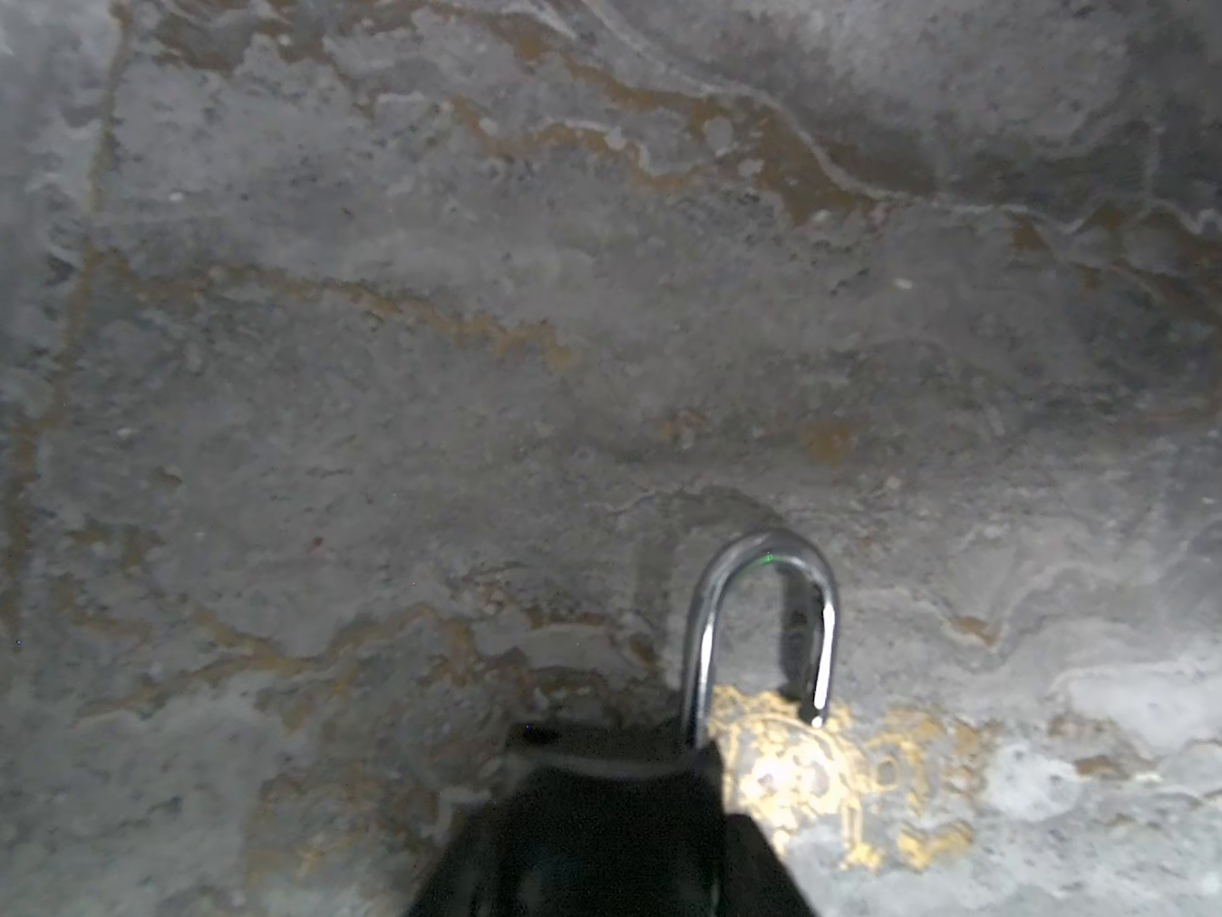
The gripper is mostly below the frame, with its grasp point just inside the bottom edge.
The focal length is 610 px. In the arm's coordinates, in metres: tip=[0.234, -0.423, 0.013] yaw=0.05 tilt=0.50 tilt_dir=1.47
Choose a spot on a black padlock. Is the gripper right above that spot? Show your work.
Black padlock: at (605, 849)
Spot straight below the gripper: (607, 861)
Gap right in the picture ≈ -0.002 m
Gap up in the picture ≈ 0.007 m
Picture right, in the arm's axes = (cos(yaw), sin(yaw)) = (cos(0.05), sin(0.05)) = (0.999, 0.050)
Picture up, in the arm's axes = (-sin(yaw), cos(yaw)) = (-0.050, 0.999)
Move = gap right × picture right + gap up × picture up = -0.002 × (0.999, 0.050) + 0.007 × (-0.050, 0.999) = (-0.002, 0.007) m
Goal = tip + move = (0.234, -0.423) + (-0.002, 0.007) = (0.232, -0.416) m
Length of the move = √((-0.002)² + 0.007²) = 0.007 m
Lined up (within 0.02 m)? 0.007 < 0.02, so yes
